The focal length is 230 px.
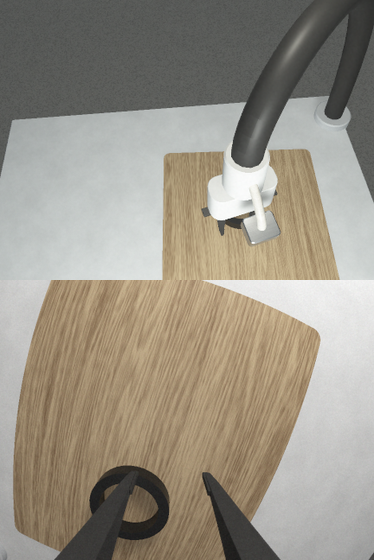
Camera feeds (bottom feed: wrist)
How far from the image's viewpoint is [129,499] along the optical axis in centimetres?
29.0

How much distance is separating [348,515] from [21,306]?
622mm

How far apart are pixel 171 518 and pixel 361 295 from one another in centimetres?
44.1

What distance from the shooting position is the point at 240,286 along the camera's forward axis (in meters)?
0.243

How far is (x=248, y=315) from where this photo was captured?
0.250 metres

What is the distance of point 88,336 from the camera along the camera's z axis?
245 mm

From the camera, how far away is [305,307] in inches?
9.88

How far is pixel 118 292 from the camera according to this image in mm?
237

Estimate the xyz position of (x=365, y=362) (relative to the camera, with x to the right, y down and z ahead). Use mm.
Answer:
(269, -85, 269)

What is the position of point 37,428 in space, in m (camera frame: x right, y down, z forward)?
(-0.200, 0.012, 0.264)

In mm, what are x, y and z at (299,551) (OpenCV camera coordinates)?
(201, 230, 330)

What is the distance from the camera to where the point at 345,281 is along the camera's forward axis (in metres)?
0.243

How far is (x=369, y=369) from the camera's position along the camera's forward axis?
0.891ft

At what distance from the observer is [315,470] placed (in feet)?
0.978
